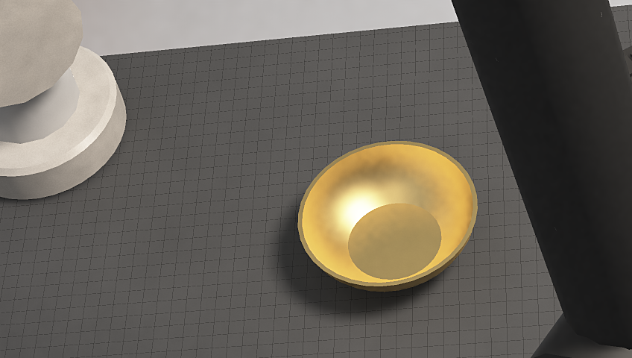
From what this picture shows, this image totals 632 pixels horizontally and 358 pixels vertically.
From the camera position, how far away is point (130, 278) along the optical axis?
133.0 centimetres

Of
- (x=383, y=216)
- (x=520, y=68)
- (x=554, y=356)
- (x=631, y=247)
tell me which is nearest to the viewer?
(x=520, y=68)

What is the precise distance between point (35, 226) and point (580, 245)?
540 millimetres

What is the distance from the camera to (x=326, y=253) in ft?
4.238

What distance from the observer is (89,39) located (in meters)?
2.393

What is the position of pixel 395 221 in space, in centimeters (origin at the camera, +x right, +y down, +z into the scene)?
(5.4, 2.9, 131.3)

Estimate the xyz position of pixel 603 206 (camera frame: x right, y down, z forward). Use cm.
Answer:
(13.8, 1.3, 92.6)

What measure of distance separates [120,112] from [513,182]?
0.293 m

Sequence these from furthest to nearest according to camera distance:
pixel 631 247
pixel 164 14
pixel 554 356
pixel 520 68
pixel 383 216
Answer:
pixel 164 14 → pixel 383 216 → pixel 554 356 → pixel 631 247 → pixel 520 68

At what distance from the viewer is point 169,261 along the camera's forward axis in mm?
1333

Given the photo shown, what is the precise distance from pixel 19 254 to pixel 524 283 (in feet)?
1.174

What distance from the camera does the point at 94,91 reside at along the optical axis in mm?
1398

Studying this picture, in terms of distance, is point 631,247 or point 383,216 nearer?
point 631,247

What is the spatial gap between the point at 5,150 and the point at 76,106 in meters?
0.060

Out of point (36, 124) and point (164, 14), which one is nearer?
point (36, 124)

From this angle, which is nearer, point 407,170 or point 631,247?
point 631,247

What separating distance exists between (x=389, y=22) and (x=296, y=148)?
3.155ft

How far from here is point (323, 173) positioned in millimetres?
1308

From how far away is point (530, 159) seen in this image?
2.988ft

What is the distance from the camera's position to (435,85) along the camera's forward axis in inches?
54.63

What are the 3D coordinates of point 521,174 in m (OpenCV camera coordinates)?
(0.099, -0.002, 0.928)

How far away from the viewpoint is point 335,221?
4.308ft

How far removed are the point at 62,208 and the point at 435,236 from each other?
274 mm
